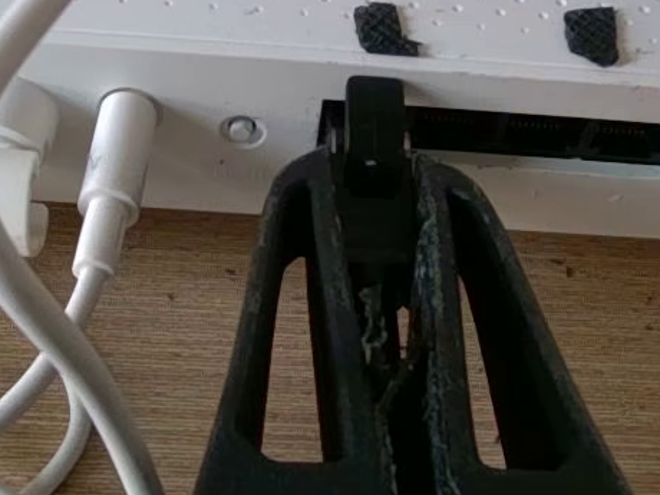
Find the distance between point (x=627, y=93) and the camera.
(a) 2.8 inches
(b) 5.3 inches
(b) 5.3 inches
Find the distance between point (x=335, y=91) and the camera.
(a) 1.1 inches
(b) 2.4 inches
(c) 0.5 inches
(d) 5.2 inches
(d) 5.2 inches
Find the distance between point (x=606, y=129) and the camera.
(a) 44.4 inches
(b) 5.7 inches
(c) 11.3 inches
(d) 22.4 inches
(b) 5.7 inches
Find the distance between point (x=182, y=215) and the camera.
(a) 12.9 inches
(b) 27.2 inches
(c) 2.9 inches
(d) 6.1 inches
(d) 6.1 inches
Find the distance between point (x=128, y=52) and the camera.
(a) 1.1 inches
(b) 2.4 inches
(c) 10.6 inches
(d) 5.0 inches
(d) 5.0 inches
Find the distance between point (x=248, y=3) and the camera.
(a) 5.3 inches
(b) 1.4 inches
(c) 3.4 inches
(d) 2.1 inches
(a) 5.3 inches
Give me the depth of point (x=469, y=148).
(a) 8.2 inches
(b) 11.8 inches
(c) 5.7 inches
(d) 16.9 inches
(c) 5.7 inches
